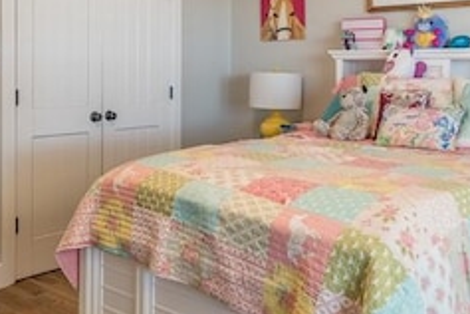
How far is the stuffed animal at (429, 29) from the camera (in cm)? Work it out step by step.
Edge pixels: (404, 31), (448, 31)
True span: about 26.7 cm
Span in pixels = 448 - 404 = 44 px
Focal length: about 600 px
Distance = focal length * true span / span in pixels = 600 * 26.7 / 44 = 364.1 cm
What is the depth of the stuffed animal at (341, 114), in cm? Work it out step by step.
Edge pixels: (314, 123), (372, 123)
True span: about 31.7 cm
Span in pixels = 372 - 314 = 58 px
Distance = focal length * true span / span in pixels = 600 * 31.7 / 58 = 327.9 cm
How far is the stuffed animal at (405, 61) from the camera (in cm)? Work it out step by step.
Edge pixels: (383, 67), (428, 67)
True span: about 26.9 cm
Span in pixels = 428 - 383 = 45 px
Distance = focal length * true span / span in pixels = 600 * 26.9 / 45 = 358.7 cm
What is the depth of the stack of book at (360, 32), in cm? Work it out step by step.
Edge pixels: (339, 29), (386, 29)
True span: about 30.8 cm
Span in pixels = 386 - 339 = 47 px
Distance = focal length * true span / span in pixels = 600 * 30.8 / 47 = 393.2 cm
